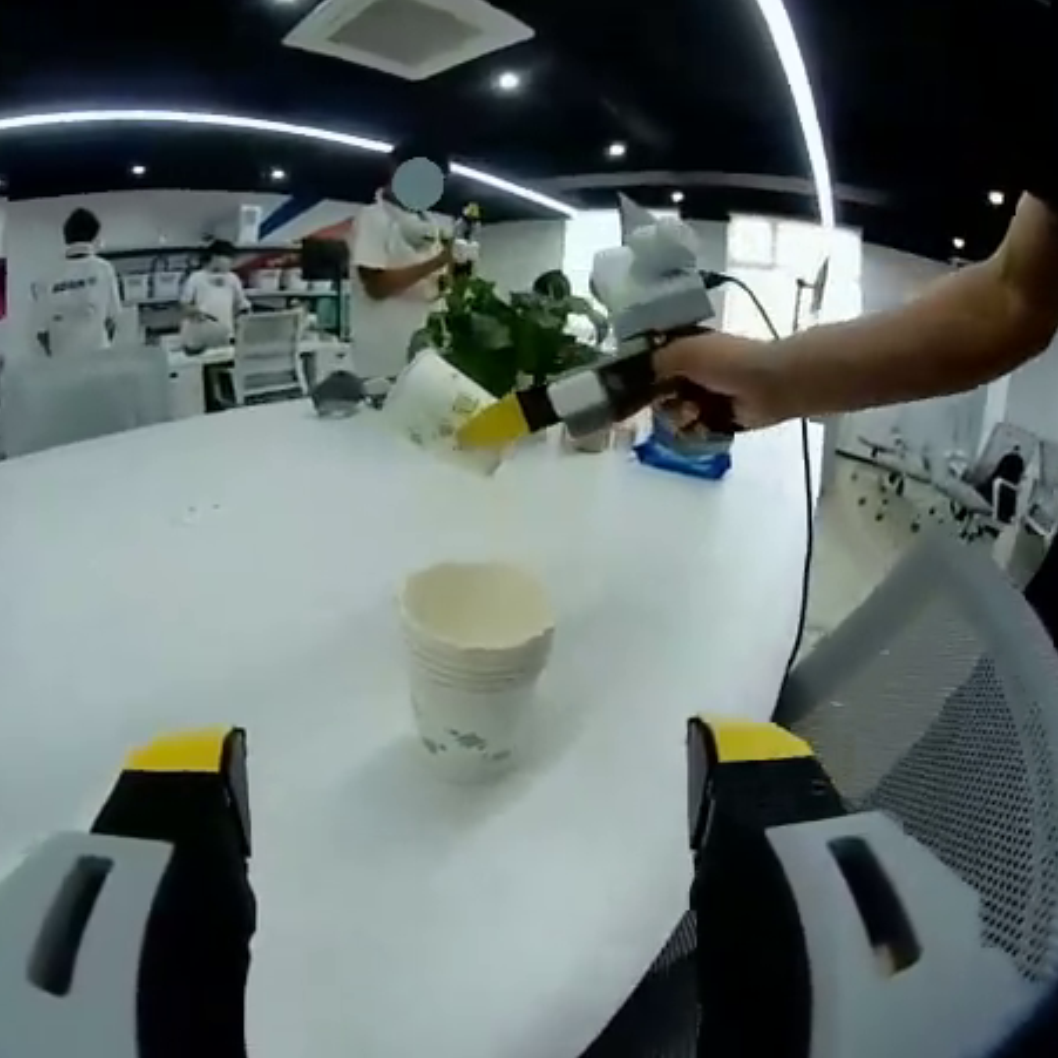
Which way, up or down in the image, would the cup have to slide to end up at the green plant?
up

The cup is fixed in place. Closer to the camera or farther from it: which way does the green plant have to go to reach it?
closer

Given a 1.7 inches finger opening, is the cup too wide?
yep

